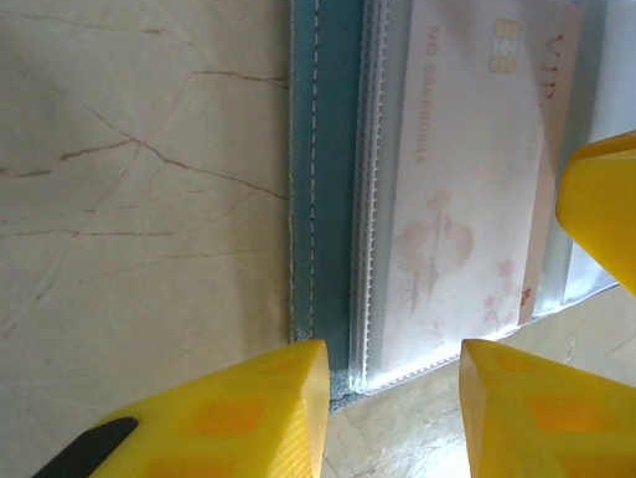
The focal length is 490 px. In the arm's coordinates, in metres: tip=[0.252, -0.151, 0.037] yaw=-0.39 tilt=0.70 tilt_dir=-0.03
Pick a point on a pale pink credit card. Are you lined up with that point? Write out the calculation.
Pale pink credit card: pixel (491, 50)
Where the gripper would land if lowered straight down: (356, 338)
Error right in the image ≈ 0.034 m
Error up in the image ≈ 0.059 m
Image right, in the arm's axes = (cos(yaw), sin(yaw)) = (cos(-0.39), sin(-0.39)) = (0.925, -0.380)
Image up, in the arm's axes = (-sin(yaw), cos(yaw)) = (0.380, 0.925)
Move = error right × image right + error up × image up = 0.034 × (0.925, -0.380) + 0.059 × (0.380, 0.925) = (0.054, 0.042) m
Target = tip + move = (0.252, -0.151) + (0.054, 0.042) = (0.306, -0.109) m
Length of the move = √(0.054² + 0.042²) = 0.068 m
Lined up (within 0.02 m)? 0.068 ≥ 0.02, so no
